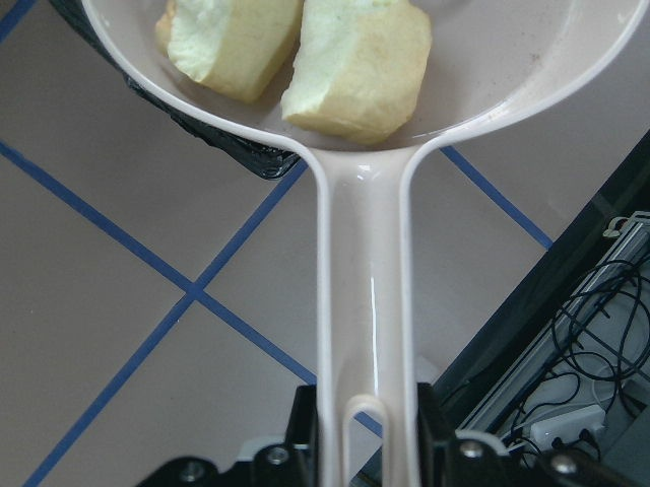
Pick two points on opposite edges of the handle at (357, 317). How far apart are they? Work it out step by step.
Real size ≈ 2.7 cm
Opposite edges: (318, 317), (411, 317)
Size in the image = 411 - 318 = 93 px
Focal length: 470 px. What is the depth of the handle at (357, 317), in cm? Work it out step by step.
Depth = focal length · real size / size in the image = 470 · 2.7 / 93 = 13.6 cm
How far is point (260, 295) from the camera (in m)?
0.41
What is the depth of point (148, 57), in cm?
19.0
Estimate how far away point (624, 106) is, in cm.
44.2
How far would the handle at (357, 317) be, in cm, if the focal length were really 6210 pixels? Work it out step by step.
Depth = focal length · real size / size in the image = 6210 · 2.7 / 93 = 180.3 cm
